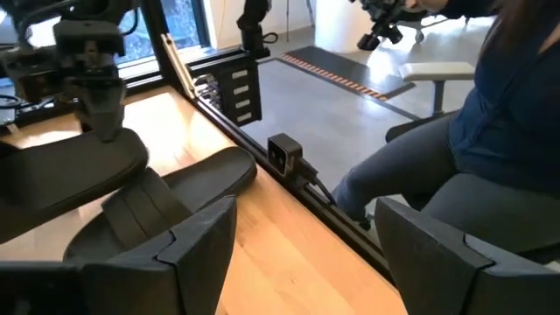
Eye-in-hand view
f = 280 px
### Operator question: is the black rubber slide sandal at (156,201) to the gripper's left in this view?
yes

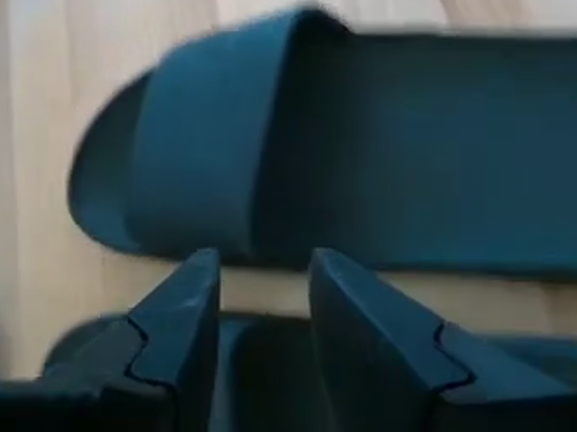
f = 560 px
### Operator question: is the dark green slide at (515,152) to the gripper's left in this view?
no

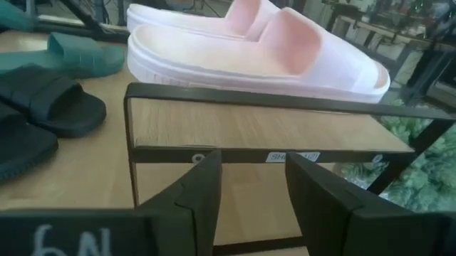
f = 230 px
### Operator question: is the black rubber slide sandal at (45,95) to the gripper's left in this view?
yes

